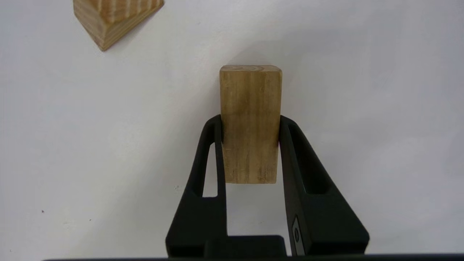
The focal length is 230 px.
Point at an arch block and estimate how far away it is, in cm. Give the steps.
Location: (250, 123)
Edge pixels: (221, 123), (279, 125)
Size in pixels = sqrt((279 - 221)^2 + (125 - 123)^2) = 58 px
Actual size ≈ 2.8 cm
Depth = focal length * actual size / size in pixels = 230 * 2.8 / 58 = 11.1 cm
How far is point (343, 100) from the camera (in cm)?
13.7
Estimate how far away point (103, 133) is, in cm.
15.6
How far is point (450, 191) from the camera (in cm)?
15.2
